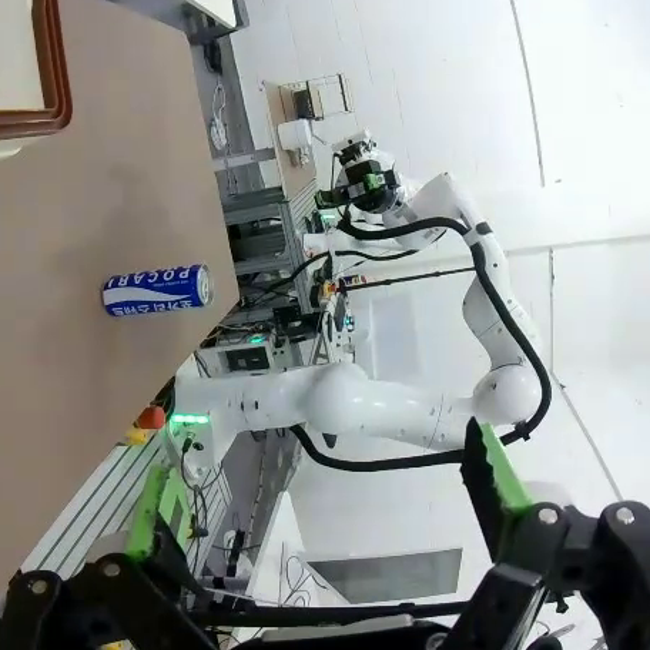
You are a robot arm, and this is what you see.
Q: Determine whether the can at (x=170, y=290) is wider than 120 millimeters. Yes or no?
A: No
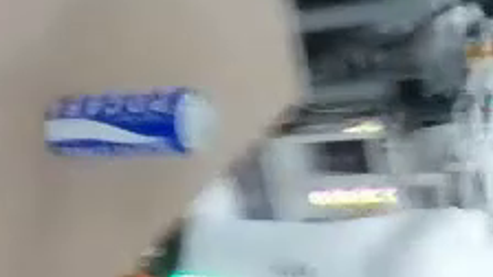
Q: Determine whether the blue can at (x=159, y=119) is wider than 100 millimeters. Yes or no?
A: No
